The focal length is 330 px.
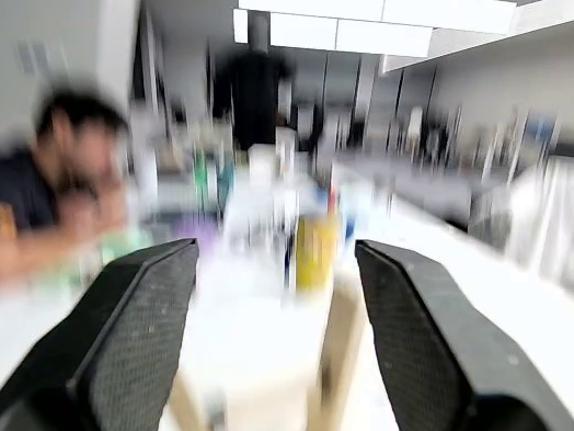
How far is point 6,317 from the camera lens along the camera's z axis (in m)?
0.549

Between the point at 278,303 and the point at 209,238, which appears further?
the point at 209,238

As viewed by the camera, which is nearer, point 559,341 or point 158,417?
point 158,417

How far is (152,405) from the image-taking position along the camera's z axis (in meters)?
0.068

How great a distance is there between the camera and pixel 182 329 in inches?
3.40

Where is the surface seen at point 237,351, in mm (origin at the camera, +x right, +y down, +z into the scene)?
(-80, 216, 517)

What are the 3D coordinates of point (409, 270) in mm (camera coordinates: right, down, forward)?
(26, 12, 72)

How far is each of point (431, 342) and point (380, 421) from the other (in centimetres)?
43.3

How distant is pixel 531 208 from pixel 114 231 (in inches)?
59.53

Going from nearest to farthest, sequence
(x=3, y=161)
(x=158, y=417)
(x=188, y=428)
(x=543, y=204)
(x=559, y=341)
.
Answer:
(x=158, y=417), (x=188, y=428), (x=559, y=341), (x=3, y=161), (x=543, y=204)

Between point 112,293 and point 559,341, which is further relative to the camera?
point 559,341

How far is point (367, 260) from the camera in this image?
92mm

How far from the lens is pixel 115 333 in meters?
0.056

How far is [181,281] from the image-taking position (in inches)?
3.44

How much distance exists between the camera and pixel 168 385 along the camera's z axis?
76mm

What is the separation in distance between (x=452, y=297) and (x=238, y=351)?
50.6cm

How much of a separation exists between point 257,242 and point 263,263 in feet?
0.320

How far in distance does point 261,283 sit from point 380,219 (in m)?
0.488

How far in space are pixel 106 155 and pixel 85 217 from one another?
186 millimetres

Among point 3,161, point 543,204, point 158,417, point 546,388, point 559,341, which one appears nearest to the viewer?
point 546,388

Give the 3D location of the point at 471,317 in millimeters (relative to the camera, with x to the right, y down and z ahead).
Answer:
(33, 19, 61)

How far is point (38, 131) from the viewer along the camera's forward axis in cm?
88.5

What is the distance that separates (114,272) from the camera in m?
0.068
